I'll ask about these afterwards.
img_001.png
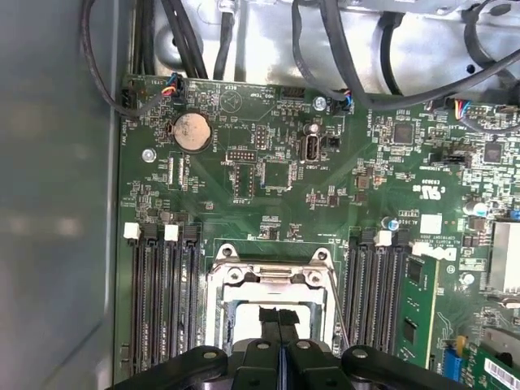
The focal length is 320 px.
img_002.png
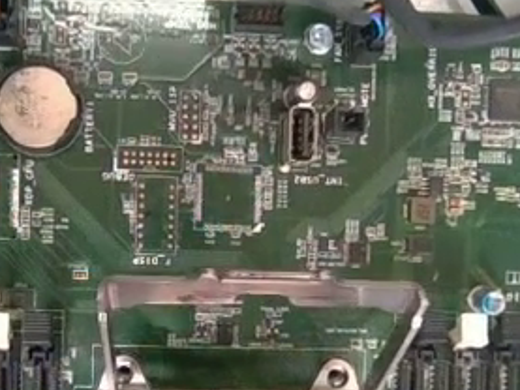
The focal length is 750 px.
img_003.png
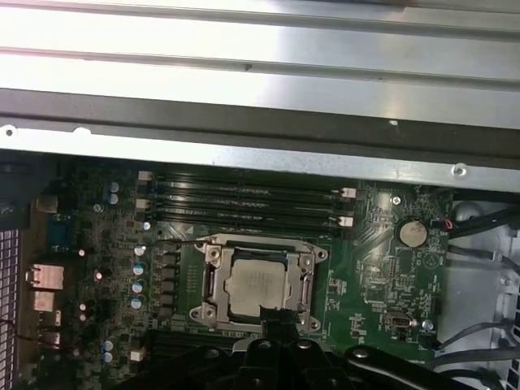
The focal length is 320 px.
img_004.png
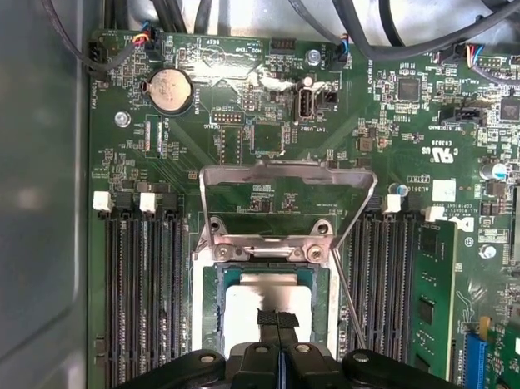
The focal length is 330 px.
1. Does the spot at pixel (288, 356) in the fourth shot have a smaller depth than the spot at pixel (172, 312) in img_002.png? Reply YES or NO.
YES
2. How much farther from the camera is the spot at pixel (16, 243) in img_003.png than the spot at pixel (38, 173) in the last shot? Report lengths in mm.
92 mm
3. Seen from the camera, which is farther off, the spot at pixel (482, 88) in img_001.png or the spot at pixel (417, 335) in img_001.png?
the spot at pixel (482, 88) in img_001.png
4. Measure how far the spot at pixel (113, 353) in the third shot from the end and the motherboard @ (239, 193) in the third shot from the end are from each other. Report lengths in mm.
53 mm
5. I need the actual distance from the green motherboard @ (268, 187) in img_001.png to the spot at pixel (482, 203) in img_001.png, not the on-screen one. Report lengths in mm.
128 mm
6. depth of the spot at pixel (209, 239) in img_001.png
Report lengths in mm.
188 mm
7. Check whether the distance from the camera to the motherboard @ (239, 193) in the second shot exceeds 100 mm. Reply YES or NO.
YES
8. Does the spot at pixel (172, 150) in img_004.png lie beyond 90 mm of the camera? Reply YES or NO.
YES
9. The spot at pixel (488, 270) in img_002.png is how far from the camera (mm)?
204 mm
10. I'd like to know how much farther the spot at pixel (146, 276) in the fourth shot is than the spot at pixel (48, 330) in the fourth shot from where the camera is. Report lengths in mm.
31 mm
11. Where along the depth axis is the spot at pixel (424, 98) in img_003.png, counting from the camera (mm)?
265 mm
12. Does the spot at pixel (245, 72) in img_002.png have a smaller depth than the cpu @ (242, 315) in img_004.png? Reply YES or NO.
NO
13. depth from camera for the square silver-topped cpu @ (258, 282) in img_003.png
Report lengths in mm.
246 mm
